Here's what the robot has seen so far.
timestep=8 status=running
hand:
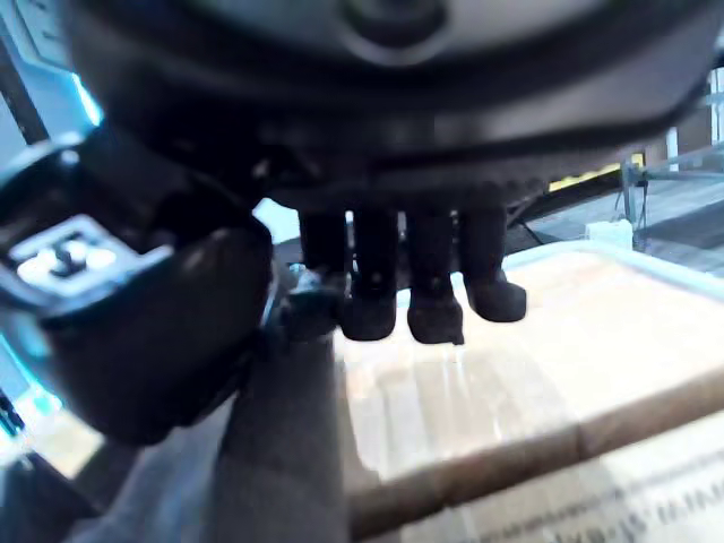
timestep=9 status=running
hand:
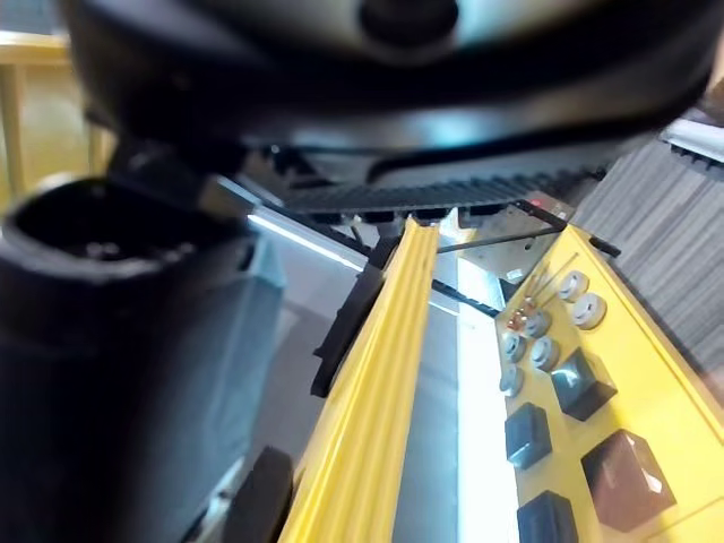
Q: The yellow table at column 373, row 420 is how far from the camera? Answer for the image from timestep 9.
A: 223 mm
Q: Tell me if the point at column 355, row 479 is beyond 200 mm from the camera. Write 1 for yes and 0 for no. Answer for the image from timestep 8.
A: 0
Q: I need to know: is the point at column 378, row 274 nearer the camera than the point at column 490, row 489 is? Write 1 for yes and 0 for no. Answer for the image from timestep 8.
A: 1
